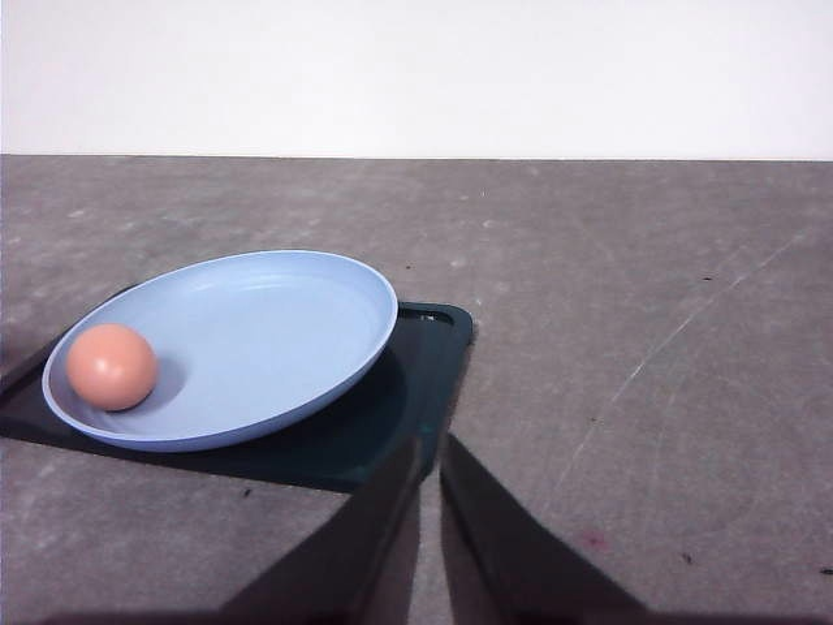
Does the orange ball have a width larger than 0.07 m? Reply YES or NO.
NO
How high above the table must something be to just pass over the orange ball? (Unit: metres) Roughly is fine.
0.05 m
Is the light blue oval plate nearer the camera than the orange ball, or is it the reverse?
the orange ball
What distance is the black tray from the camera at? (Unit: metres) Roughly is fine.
0.34 m
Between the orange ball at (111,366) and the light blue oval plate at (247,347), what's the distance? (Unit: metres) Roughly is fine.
0.08 m
